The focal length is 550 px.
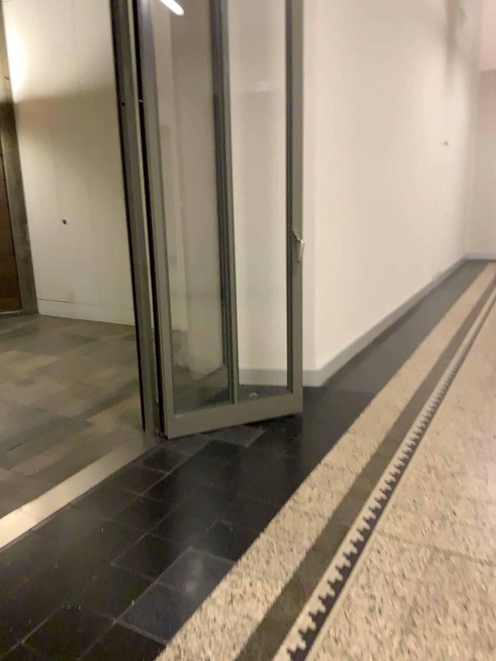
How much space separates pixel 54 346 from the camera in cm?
483

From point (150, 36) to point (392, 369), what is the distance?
2.65 meters

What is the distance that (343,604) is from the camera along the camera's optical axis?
5.75 ft

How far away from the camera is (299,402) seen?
3.22 m

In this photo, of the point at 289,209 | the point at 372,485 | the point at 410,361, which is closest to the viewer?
the point at 372,485

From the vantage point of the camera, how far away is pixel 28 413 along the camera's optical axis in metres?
3.34

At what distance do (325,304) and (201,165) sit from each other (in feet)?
4.24

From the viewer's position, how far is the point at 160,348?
296 centimetres

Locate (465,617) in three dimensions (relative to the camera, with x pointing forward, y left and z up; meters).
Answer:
(1.69, -0.67, -0.90)

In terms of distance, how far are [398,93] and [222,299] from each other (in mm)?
3077

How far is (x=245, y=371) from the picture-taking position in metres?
3.72

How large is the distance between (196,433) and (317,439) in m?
0.65

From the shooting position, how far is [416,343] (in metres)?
4.57

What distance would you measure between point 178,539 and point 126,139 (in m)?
1.83

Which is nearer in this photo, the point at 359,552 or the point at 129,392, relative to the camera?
the point at 359,552

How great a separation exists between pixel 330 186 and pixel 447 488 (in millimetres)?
2175

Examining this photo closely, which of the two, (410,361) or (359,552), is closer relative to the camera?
(359,552)

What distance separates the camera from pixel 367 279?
459cm

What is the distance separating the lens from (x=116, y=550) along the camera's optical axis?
6.68ft

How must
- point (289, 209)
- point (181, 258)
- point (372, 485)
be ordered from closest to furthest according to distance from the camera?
point (372, 485)
point (289, 209)
point (181, 258)

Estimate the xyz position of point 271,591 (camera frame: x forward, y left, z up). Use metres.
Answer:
(1.82, -0.08, -0.89)

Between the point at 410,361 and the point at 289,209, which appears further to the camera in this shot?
the point at 410,361

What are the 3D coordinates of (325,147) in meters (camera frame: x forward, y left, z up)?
(3.64, -0.52, 1.17)
